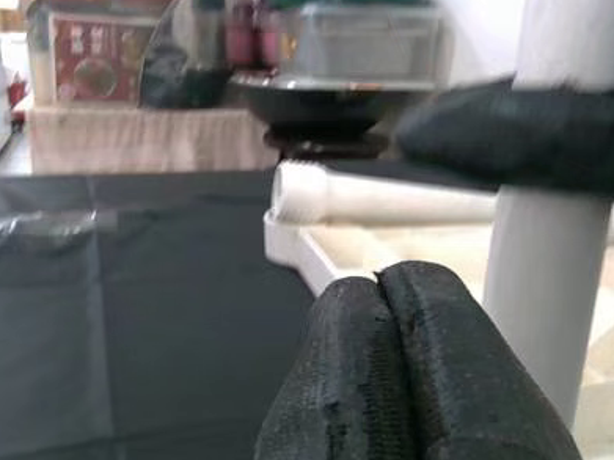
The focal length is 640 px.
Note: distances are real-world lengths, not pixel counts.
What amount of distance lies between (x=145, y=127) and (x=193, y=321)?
914mm

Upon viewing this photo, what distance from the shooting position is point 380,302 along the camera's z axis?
83mm

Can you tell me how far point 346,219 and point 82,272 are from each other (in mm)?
203

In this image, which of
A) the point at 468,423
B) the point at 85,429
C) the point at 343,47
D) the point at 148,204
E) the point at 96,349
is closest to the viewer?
the point at 468,423

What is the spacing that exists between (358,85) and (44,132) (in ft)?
1.932

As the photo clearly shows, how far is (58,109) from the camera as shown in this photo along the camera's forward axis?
1.207 metres

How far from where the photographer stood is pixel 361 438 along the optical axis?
6.0 cm

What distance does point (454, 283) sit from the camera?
8.5cm

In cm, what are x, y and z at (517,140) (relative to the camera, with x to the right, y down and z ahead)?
(5.7, -2.4, 16.9)

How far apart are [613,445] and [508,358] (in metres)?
0.251

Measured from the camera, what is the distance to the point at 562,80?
16.5 centimetres

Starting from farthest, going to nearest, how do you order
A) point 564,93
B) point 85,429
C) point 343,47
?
1. point 343,47
2. point 85,429
3. point 564,93

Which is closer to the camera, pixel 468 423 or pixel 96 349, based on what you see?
pixel 468 423

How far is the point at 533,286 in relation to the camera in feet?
0.597

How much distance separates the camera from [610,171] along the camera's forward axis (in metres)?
0.164

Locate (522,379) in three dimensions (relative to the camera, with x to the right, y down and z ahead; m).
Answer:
(0.023, 0.016, 0.067)

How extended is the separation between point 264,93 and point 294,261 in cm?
66.3

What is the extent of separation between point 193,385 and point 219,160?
993mm

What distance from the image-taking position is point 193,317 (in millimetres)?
421

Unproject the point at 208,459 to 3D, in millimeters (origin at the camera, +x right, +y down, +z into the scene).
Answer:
(-44, 103, 291)

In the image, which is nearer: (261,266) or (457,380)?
(457,380)

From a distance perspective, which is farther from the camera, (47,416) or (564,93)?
(47,416)

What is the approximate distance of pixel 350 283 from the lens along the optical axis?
0.288 feet
